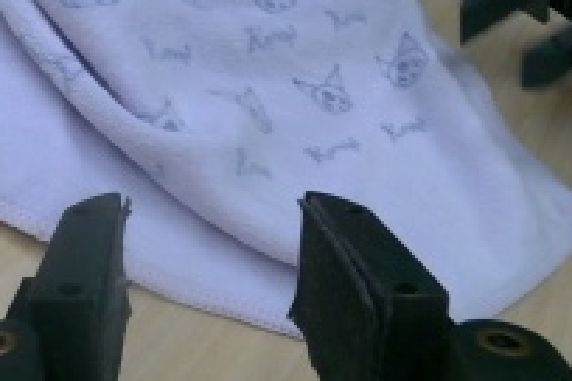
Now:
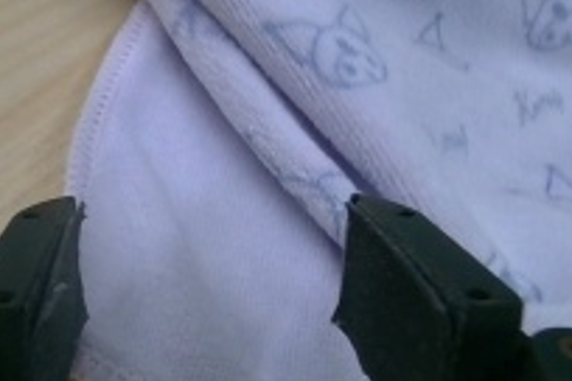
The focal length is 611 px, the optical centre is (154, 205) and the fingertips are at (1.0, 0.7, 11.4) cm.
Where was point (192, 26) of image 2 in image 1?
out of view
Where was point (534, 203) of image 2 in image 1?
[227, 102]
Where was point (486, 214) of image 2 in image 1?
[182, 100]
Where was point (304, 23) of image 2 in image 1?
out of view
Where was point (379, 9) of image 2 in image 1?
out of view
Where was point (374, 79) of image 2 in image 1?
[100, 3]
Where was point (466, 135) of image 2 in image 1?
[190, 54]
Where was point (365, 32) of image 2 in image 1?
out of view
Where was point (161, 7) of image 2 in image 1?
out of view
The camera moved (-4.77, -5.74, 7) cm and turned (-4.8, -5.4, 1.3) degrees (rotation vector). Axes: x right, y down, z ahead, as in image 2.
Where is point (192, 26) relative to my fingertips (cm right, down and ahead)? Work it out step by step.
Match in image 1: out of view, so can't triangulate
Depth: about 14.7 cm
Right of the camera = (x - centre x) * depth / focal length = (192 - 154) * 14.7 / 611 = 0.9 cm
Down from the camera = (y - centre y) * depth / focal length = (26 - 205) * 14.7 / 611 = -4.3 cm
Offset = (right, down, depth) - fingertips = (0.9, -4.3, 14.7) - (1.0, 0.7, 11.4) = (-0.1, -5.0, 3.3) cm
If I closed now, would that point be between the fingertips? no
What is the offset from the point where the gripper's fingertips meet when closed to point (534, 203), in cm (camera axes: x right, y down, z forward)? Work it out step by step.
Match in image 1: (227, 102)
Lens distortion: small
With the camera's turn undone = (227, 102) rotated by (4.8, 5.4, -1.3) degrees = (285, 44)
Disparity in x = 285 - 534 = -249 px
Pixels from centre = 285 - 154 = 131 px
Depth = (focal length * move right - pixels from centre * move ahead) / disparity = (611 * (-4.77) - 131 * 7) / (-249) = (-2914.47 - 917) / (-249) = -3831.47 / (-249) = 15.4 cm
Right of the camera = (x - centre x) * depth / focal length = (534 - 154) * 15.4 / 611 = 9.6 cm
Down from the camera = (y - centre y) * depth / focal length = (203 - 205) * 15.4 / 611 = -0.1 cm
Offset = (right, down, depth) - fingertips = (9.6, -0.1, 15.4) - (1.0, 0.7, 11.4) = (8.6, -0.8, 4.0) cm
If I closed now, would that point be between the fingertips? no
